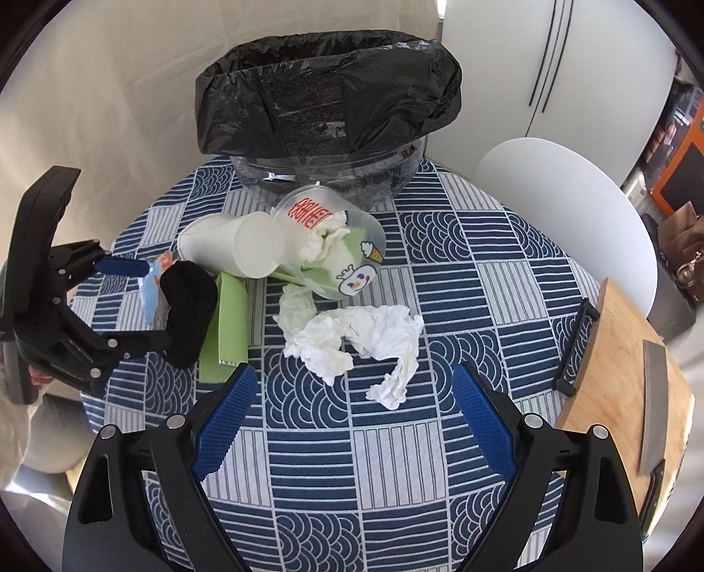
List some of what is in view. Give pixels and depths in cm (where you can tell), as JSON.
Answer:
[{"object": "white chair", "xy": [567, 198], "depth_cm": 32.3}, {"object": "black eye mask", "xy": [189, 304], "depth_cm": 18.7}, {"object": "black bag", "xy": [328, 101], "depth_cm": 15.4}, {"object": "white paper cup", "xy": [246, 244], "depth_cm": 19.2}, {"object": "blue-and-white patterned cloth", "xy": [395, 462], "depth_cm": 18.6}, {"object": "cleaver", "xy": [655, 405]}]

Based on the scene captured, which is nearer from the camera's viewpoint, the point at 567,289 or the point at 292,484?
the point at 292,484

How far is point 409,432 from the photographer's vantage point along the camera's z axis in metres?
0.197

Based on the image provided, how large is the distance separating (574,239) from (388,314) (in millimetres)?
377

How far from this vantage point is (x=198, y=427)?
0.069 m

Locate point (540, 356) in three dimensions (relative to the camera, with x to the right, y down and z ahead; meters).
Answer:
(0.189, 0.064, 0.217)

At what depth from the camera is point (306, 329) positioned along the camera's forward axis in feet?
0.659

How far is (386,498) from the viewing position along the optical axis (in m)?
0.171

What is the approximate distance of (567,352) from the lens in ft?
0.700

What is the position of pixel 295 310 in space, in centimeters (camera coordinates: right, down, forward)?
(-4.8, 1.6, 23.2)

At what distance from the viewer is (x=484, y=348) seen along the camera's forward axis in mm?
225

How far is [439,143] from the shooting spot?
1267 mm

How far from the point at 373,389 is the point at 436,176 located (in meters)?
0.290

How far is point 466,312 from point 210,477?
288mm

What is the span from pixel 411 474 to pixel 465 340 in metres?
0.129

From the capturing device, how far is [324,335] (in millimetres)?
192

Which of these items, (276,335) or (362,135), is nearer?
(362,135)

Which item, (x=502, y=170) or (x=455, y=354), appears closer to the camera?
(x=455, y=354)
